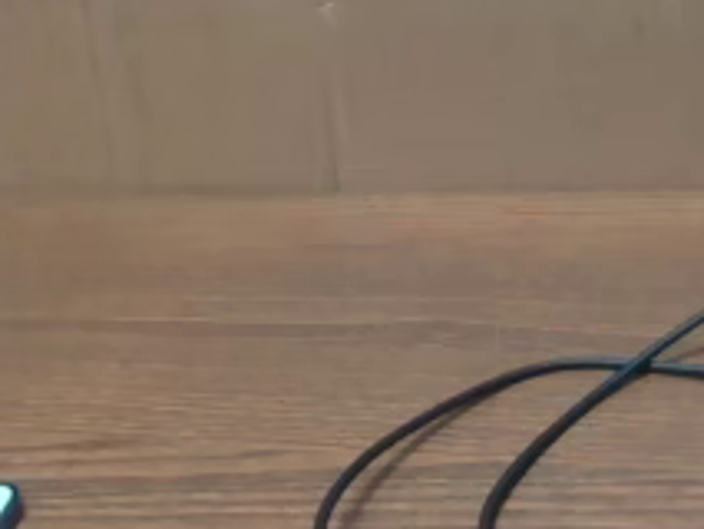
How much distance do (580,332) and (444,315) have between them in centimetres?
6.5

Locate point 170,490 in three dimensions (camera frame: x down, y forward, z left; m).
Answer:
(0.087, 0.419, 0.069)

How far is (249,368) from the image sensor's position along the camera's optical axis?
0.49 metres

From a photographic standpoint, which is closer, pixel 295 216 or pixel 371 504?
pixel 371 504

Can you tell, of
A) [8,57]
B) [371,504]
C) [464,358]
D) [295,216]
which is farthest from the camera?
[8,57]

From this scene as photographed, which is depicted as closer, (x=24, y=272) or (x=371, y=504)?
(x=371, y=504)

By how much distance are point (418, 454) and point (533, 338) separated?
0.10 m

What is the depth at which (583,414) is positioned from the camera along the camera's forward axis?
17.09 inches

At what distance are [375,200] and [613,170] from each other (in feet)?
0.46

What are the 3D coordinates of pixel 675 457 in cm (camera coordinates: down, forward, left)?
(7.3, 40.4, -12.2)

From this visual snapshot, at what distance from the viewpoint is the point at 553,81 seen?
604mm

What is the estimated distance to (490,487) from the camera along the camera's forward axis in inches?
15.81

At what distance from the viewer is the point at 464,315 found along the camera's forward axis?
0.51 meters

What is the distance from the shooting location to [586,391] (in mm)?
449

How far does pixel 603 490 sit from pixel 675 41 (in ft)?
0.95

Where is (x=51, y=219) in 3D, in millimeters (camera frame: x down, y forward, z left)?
(-28, 664, 184)

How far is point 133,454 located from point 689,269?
11.05 inches

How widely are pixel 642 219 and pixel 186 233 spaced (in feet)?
0.85

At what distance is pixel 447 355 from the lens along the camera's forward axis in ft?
1.59

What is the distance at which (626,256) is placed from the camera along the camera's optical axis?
0.55 metres

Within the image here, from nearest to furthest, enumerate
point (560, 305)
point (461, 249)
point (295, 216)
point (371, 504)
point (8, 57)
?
point (371, 504), point (560, 305), point (461, 249), point (295, 216), point (8, 57)

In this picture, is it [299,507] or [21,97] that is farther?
[21,97]

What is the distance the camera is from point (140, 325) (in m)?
0.54
